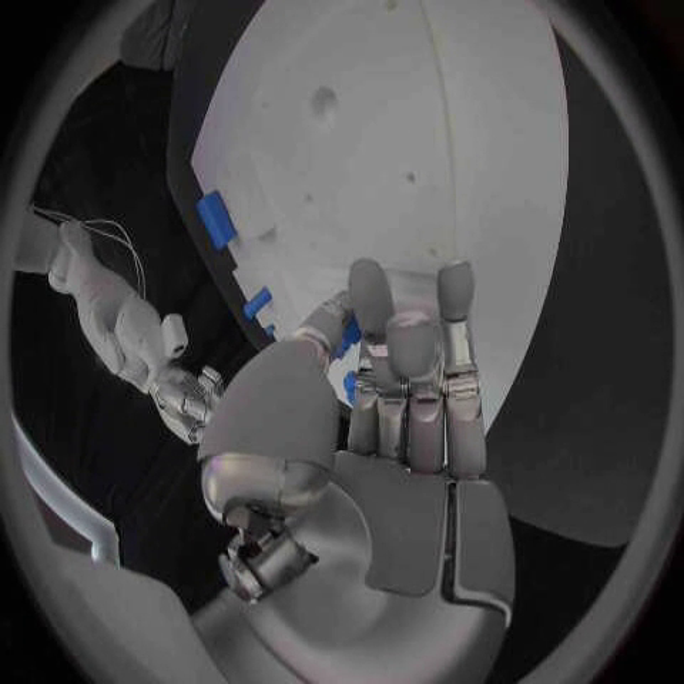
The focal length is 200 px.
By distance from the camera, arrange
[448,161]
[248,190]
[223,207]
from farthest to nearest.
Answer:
[223,207] → [248,190] → [448,161]

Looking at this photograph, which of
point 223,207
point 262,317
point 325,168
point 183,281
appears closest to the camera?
point 325,168

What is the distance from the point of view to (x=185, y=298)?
0.719 m

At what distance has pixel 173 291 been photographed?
2.151 ft

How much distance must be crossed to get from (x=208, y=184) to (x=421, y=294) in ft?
0.911

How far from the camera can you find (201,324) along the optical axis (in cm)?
82.7

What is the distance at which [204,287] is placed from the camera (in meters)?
0.777

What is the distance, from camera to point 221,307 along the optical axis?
0.878 metres

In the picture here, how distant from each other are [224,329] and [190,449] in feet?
2.058

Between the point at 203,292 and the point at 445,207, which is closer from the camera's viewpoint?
the point at 445,207

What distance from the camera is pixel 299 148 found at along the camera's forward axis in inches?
3.84

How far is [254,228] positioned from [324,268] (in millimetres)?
69

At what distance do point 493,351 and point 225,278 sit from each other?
49.1cm

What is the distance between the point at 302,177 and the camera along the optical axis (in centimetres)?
11.0

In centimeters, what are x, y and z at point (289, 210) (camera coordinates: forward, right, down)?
(13.5, -4.3, -8.2)

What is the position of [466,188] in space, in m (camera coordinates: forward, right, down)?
(0.065, 0.053, -0.053)

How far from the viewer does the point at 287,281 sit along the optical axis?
0.658ft

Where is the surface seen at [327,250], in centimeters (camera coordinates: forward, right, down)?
(13.6, -1.3, -5.3)

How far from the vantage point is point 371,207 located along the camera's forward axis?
0.096m

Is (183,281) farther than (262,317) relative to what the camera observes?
Yes

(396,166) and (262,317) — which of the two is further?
(262,317)

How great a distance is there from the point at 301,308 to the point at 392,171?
0.160 metres

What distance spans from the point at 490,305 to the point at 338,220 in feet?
0.323
